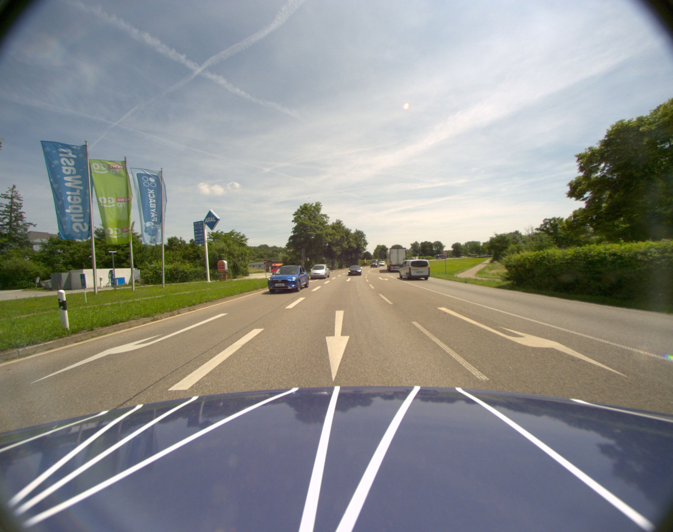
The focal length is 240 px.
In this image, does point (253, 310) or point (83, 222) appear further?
point (83, 222)

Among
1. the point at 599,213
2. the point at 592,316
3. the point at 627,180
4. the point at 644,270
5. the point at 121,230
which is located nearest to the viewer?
the point at 592,316

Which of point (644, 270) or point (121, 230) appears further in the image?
point (121, 230)

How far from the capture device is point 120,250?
109ft

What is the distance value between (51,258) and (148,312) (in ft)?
164

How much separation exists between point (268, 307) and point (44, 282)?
43.4 meters

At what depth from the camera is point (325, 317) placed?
7634 mm

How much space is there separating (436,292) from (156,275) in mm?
30684

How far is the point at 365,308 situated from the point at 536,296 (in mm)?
8320

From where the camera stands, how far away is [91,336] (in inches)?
231

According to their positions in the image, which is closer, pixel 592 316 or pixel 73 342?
pixel 73 342

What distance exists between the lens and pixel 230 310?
9.79 meters

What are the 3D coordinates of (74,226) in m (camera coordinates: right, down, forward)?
(-16.47, -2.60, 14.76)

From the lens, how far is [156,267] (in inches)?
1108

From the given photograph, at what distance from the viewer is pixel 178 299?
39.3 ft

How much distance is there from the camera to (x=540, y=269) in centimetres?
1136

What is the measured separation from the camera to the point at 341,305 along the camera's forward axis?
979 centimetres

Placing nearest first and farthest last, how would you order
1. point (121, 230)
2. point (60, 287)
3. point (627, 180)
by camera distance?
1. point (627, 180)
2. point (121, 230)
3. point (60, 287)

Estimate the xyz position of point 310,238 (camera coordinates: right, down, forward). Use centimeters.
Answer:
(-554, -613, 4786)

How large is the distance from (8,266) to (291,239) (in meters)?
41.5

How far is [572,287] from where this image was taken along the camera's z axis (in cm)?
997

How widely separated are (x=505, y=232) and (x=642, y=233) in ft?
230

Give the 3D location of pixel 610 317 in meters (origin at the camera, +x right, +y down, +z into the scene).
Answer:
(7.59, 1.35, 6.57)
